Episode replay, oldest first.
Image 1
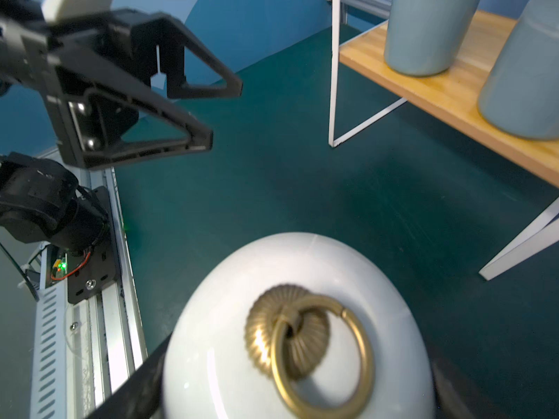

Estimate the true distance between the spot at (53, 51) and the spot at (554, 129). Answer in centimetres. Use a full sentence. The real-world distance between the spot at (53, 51) and the spot at (554, 129) is approximately 33.6 cm.
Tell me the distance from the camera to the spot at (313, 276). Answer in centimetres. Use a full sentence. From the viewpoint of this photo, the spot at (313, 276) is 7.3 cm away.
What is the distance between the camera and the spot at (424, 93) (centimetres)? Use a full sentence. Measured from the camera, the spot at (424, 93) is 24.5 cm away.
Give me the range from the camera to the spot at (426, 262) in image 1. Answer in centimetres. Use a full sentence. In camera coordinates, the spot at (426, 262) in image 1 has a depth of 31.0 cm.
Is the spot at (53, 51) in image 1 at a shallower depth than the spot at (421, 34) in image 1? yes
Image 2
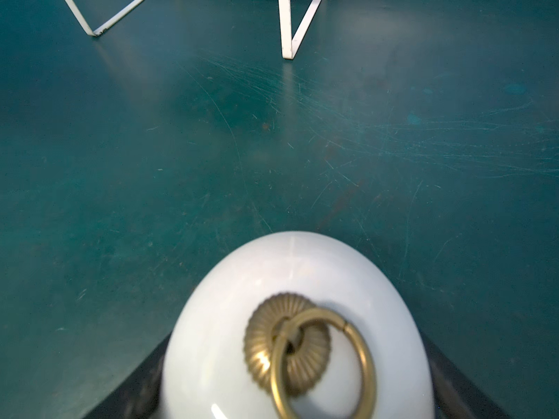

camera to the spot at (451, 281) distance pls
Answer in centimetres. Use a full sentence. From where the picture was taken, the spot at (451, 281) is about 15.3 cm away.
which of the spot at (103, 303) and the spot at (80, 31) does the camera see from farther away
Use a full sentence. Comparing how far the spot at (103, 303) and the spot at (80, 31) are from the camera, the farther is the spot at (80, 31).
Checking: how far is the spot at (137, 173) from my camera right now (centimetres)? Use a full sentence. The estimated depth of the spot at (137, 173) from the camera is 21.3 cm.
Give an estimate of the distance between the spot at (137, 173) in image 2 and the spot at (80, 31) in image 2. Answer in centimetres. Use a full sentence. Between the spot at (137, 173) in image 2 and the spot at (80, 31) in image 2, the distance is 30.7 cm.
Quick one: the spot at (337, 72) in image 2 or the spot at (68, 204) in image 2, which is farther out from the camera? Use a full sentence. Comparing the spot at (337, 72) in image 2 and the spot at (68, 204) in image 2, the more distant object is the spot at (337, 72) in image 2.
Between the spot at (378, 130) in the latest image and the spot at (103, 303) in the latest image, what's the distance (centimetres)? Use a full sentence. A straight line from the spot at (378, 130) in the latest image to the spot at (103, 303) in the latest image would be 25.5 cm long.
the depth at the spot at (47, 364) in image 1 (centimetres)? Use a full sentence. The estimated depth of the spot at (47, 364) in image 1 from the camera is 32.6 cm.
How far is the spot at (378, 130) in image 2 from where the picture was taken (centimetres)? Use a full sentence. From the lens, the spot at (378, 130) in image 2 is about 22.0 cm away.
